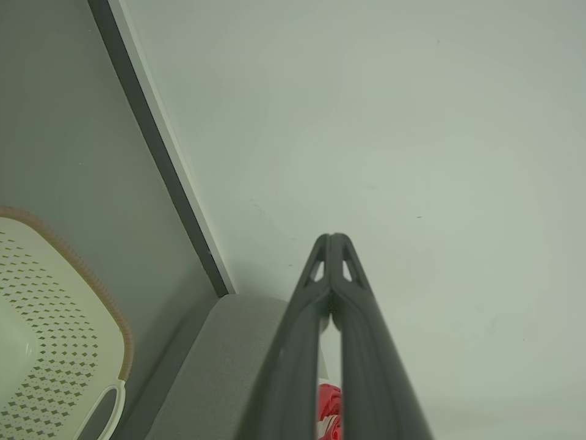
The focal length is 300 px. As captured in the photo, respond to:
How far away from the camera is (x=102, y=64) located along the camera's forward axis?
598 mm

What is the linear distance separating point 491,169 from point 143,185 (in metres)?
0.757

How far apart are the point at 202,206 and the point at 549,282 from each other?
0.876 meters

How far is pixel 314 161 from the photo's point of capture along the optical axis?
63.7cm

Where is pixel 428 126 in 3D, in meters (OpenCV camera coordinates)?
(0.266, -0.186, 0.558)

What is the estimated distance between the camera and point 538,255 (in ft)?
2.041

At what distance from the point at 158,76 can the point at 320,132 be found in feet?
1.073

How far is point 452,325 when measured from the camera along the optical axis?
0.775 meters

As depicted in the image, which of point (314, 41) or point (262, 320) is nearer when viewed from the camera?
point (314, 41)

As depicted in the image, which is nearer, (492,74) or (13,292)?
(13,292)

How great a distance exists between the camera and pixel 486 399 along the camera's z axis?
874 mm

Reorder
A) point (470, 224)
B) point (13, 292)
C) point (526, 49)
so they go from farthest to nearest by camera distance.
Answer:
1. point (470, 224)
2. point (526, 49)
3. point (13, 292)

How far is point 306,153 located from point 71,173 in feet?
1.381

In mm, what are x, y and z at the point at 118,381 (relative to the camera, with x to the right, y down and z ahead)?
(-254, 234, 438)

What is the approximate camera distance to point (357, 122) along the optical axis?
0.580m

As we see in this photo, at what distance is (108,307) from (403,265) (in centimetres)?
63.0

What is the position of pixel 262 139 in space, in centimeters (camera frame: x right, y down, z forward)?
(-6.0, -16.7, 63.1)

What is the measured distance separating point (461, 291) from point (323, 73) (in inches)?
25.53

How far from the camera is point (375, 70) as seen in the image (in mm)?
527

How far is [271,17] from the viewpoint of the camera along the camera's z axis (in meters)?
0.514

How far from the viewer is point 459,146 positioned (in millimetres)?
565

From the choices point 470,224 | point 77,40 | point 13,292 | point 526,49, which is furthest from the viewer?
point 470,224

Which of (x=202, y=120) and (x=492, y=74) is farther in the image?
(x=202, y=120)
